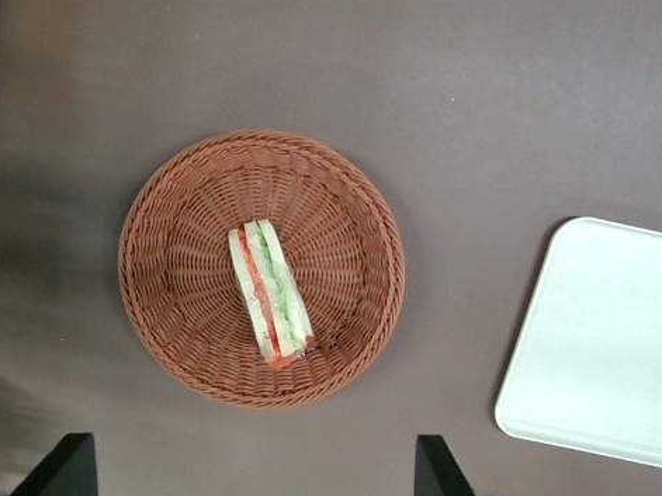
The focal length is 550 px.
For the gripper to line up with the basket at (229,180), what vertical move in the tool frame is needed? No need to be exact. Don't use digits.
Eight centimetres up.
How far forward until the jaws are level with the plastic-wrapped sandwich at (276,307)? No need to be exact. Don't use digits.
Thirty-five centimetres.
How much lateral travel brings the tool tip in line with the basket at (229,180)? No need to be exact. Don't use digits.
Six centimetres left.
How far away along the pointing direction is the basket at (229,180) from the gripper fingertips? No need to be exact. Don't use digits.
Forty-three centimetres.
